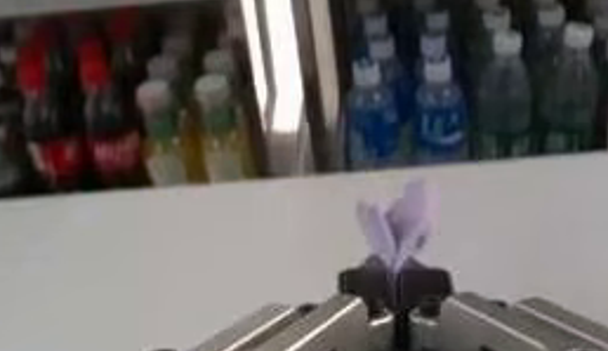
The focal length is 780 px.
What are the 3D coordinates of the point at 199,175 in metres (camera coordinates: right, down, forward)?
(-0.128, -0.002, 0.986)

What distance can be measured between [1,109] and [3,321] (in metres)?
0.733

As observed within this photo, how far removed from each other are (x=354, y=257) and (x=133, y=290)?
8.4cm

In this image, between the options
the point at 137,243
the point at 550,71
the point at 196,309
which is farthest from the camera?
the point at 550,71

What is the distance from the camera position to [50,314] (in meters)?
0.302

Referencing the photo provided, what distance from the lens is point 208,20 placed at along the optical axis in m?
1.075

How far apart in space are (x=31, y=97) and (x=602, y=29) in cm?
67.9

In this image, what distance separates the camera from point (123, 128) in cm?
94.7

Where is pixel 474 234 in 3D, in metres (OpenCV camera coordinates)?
(0.067, 0.023, 0.303)

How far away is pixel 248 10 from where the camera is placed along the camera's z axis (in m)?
0.739

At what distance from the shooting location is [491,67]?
87.1 centimetres

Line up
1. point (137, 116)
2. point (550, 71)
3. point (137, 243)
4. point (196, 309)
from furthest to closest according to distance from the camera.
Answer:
point (137, 116), point (550, 71), point (137, 243), point (196, 309)

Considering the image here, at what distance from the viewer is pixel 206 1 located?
1085 mm

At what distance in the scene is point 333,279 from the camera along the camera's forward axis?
11.64 inches

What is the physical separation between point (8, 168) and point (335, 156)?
39.7cm

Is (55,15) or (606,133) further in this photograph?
(55,15)

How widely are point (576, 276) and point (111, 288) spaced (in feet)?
0.568

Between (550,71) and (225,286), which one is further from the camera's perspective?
(550,71)

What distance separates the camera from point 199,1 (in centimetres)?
108.7

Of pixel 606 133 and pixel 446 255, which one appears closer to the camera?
pixel 446 255

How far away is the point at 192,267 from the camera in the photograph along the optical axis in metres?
0.311

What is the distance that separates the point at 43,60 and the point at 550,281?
82.1 centimetres

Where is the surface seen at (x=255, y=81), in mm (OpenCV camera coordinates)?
(-47, -95, 789)
